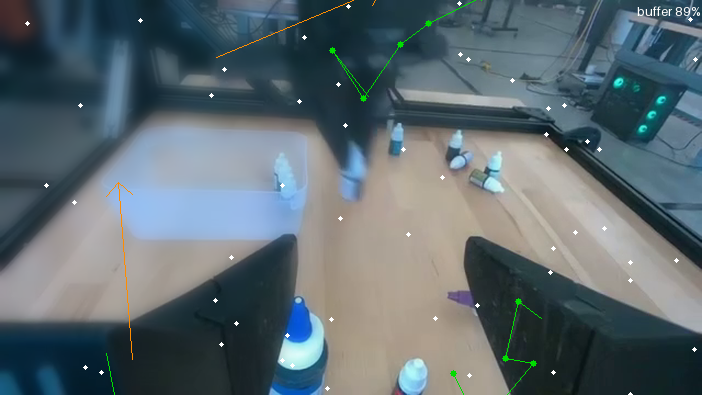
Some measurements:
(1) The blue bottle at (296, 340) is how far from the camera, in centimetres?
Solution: 17.7 cm
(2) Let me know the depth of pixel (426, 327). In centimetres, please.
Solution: 30.5 cm
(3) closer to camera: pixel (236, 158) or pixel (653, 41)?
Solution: pixel (236, 158)
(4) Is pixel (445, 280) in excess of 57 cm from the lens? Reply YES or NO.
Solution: NO
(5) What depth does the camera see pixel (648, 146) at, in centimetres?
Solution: 282.8 cm
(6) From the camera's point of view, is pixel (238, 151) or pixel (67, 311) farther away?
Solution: pixel (238, 151)
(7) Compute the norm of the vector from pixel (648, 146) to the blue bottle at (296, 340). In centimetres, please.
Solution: 363.4 cm
